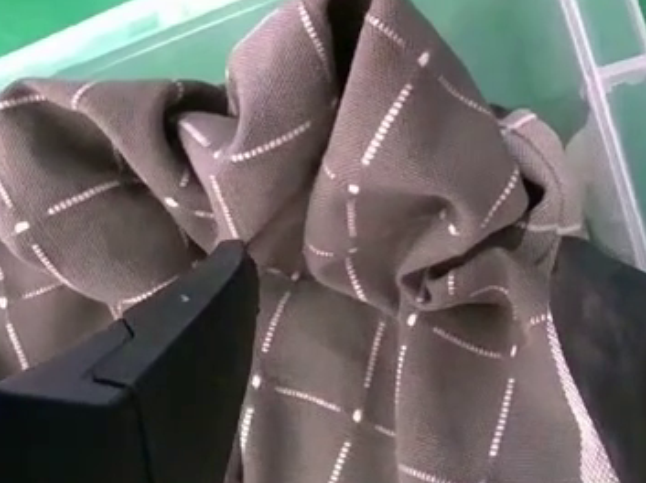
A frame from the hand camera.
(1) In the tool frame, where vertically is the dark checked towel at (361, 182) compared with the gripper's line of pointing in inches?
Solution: 0.3 inches up in the tool frame.
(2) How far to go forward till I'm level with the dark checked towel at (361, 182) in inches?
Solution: Approx. 1.0 inches.
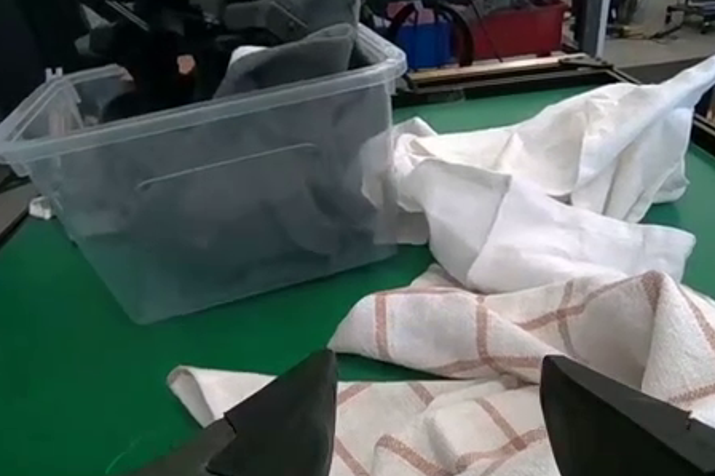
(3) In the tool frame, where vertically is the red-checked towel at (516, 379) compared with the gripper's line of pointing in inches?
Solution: 3.6 inches down in the tool frame.
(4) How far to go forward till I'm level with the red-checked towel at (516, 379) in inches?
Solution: Approx. 6.0 inches.
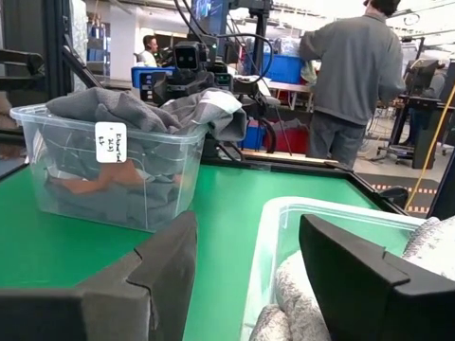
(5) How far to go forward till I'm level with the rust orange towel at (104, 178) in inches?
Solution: Approx. 11.5 inches.
